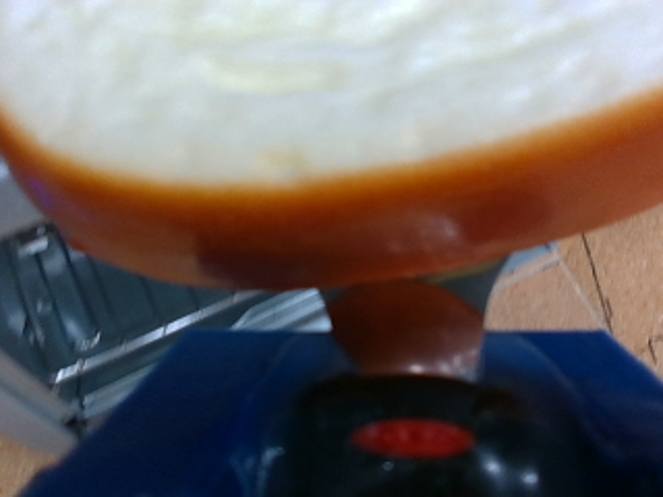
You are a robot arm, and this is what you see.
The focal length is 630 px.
How much farther from the camera is pixel (79, 400) than pixel (5, 365)?
=> 6.3 cm
What's the depth of pixel (59, 245) in this frame?
=> 30.9 cm
Who's closer to the camera, pixel (641, 330) or pixel (32, 346)?
=> pixel (32, 346)
